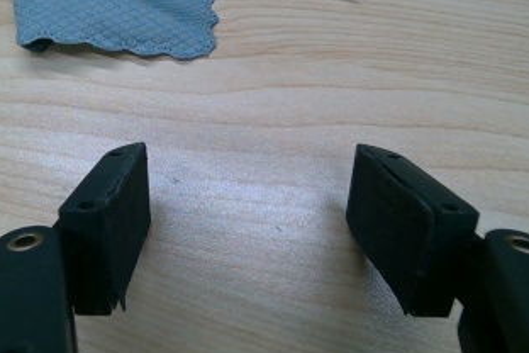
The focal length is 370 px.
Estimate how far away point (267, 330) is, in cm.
9.2
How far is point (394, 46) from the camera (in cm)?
14.0
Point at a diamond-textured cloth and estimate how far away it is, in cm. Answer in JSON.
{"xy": [119, 2], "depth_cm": 13.7}
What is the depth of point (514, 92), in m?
0.130
